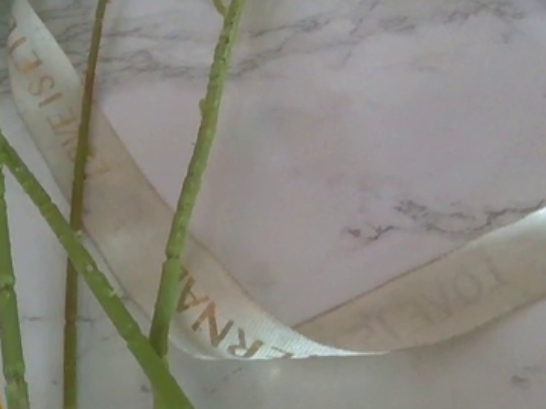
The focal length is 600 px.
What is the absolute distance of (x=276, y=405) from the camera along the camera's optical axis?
0.514ft

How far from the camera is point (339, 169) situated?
20.3cm

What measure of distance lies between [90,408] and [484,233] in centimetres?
12.5

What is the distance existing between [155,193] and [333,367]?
79mm

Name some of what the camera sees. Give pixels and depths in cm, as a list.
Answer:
- ribbon (412, 309): 17.3 cm

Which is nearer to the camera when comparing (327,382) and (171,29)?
(327,382)

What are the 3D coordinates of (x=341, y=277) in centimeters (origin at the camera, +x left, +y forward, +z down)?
(-2.0, 17.9, 2.1)

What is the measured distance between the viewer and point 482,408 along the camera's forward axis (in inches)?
6.16

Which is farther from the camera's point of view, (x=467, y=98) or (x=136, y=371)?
(x=467, y=98)

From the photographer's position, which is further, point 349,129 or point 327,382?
point 349,129

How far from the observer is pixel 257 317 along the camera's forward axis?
0.162 m

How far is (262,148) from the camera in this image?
20.8cm

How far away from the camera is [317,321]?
0.558 ft

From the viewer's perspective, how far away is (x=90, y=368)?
0.529ft

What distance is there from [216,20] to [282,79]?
0.046m

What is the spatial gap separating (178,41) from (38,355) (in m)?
0.134

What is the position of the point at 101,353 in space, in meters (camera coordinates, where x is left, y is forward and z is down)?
(0.046, 0.164, 0.040)

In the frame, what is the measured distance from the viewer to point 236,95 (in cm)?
22.4
